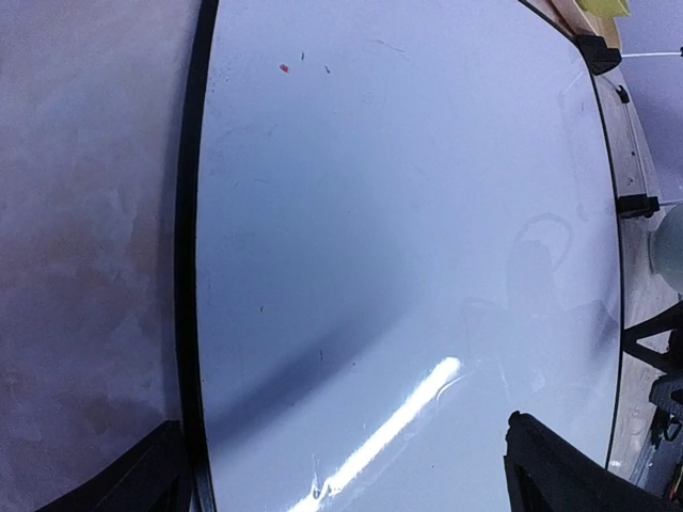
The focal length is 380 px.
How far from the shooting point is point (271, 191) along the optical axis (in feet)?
0.373

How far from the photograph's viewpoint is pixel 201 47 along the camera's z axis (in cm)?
10.4

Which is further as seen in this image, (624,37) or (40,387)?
(624,37)

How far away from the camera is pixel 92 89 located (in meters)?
0.087

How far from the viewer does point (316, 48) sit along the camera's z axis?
0.409 feet

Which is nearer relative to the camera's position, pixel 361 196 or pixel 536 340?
pixel 361 196

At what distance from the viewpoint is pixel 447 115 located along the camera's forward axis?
0.157 meters

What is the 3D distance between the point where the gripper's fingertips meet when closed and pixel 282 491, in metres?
0.037

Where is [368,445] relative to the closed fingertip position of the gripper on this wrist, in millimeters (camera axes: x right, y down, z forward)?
(8, 18, 32)

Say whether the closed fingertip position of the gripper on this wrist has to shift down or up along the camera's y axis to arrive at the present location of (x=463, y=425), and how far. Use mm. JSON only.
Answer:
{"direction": "down", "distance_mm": 25}

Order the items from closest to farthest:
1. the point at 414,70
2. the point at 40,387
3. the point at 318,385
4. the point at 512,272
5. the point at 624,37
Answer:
the point at 40,387
the point at 318,385
the point at 414,70
the point at 512,272
the point at 624,37

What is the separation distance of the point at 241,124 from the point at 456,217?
0.094 meters

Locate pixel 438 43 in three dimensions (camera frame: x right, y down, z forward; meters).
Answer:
(0.047, -0.105, 0.160)

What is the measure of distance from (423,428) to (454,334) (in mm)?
41

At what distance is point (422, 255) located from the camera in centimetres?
14.3

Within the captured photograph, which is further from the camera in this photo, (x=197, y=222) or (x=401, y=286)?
(x=401, y=286)

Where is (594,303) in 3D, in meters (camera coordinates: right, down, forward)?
(0.185, 0.034, 0.233)

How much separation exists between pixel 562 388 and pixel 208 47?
0.261 meters

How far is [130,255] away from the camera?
9.3 cm

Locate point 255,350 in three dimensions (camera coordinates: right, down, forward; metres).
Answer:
(-0.026, 0.028, 0.108)

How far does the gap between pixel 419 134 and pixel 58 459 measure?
172 millimetres

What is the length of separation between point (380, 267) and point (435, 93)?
0.085m

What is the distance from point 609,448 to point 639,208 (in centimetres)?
23.0

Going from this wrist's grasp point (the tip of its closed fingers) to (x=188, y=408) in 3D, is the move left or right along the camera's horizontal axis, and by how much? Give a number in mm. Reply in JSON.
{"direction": "left", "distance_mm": 46}

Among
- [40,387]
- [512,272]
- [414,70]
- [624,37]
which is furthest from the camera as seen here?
[624,37]

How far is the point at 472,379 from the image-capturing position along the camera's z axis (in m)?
0.156

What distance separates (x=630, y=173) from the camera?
0.316 m
